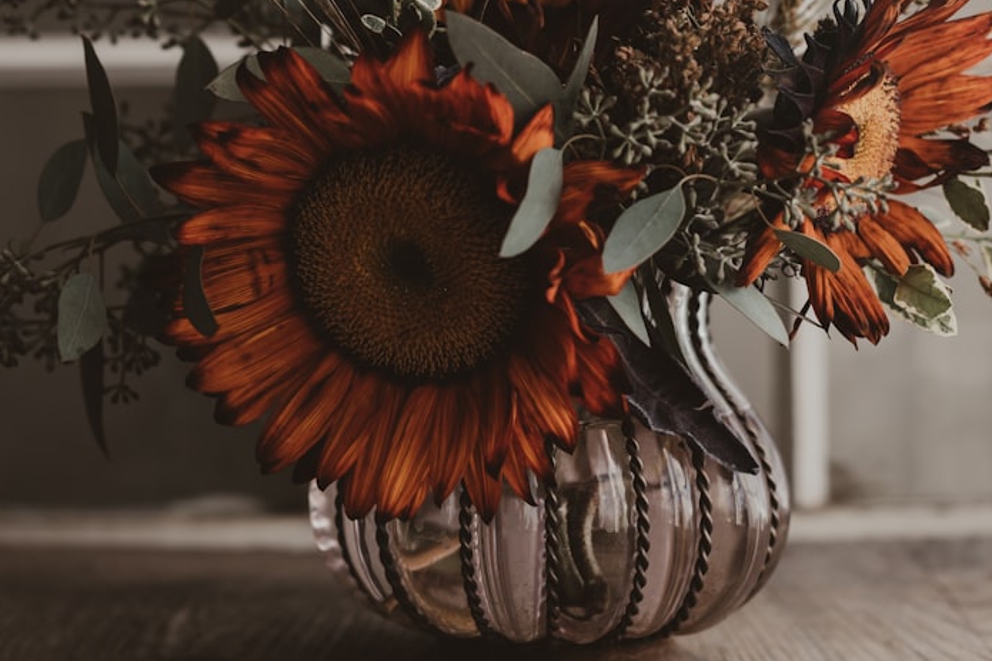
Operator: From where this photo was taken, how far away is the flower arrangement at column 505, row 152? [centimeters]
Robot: 63.9 cm
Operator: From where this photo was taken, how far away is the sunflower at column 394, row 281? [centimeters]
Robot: 66.7 cm
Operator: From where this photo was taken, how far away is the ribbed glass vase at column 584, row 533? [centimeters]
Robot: 70.5 cm
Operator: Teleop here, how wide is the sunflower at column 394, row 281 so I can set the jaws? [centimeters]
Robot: 15.9 cm
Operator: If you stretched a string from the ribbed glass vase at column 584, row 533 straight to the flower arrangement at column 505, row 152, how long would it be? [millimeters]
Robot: 144 mm
